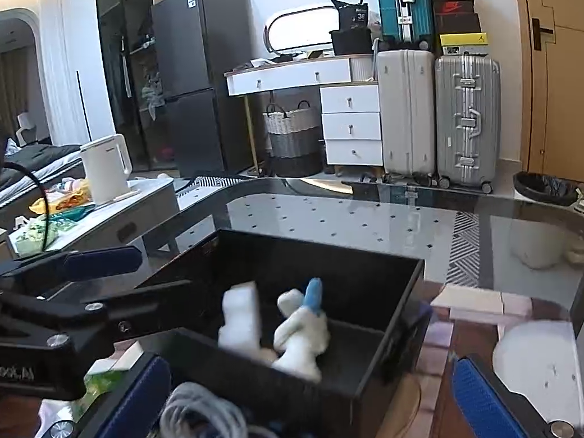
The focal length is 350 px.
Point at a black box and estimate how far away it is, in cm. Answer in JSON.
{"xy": [446, 23], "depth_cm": 141.4}
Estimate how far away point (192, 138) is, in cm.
230.8
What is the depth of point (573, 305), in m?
0.265
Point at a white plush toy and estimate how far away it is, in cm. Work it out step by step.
Pixel: (302, 337)
Edges: (279, 326), (328, 331)
Size in pixels = √((328 - 279)² + (331 - 326)²) = 49 px
Actual size ≈ 3.6 cm
Distance = focal length × actual size / size in pixels = 350 × 3.6 / 49 = 25.7 cm
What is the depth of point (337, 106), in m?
1.827
